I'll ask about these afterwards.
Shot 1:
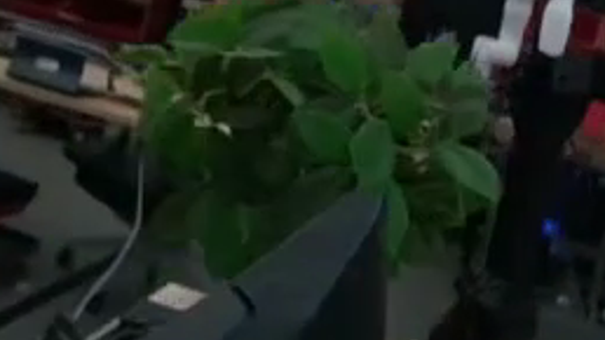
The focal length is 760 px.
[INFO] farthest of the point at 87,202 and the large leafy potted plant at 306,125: point at 87,202
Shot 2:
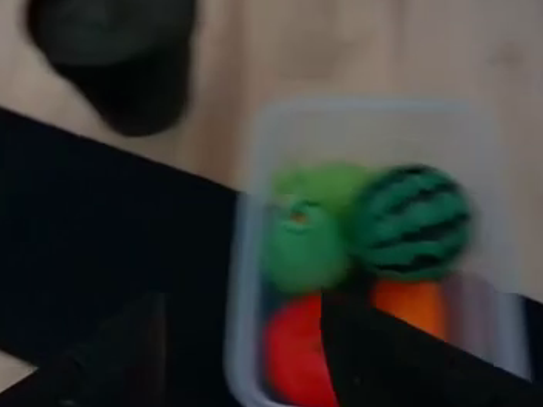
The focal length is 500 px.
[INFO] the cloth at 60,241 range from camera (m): 0.34
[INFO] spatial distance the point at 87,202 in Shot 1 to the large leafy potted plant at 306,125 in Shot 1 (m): 3.64
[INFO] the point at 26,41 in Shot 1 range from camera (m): 2.52
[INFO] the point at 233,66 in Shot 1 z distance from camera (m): 0.43
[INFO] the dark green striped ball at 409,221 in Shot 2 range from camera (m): 0.25
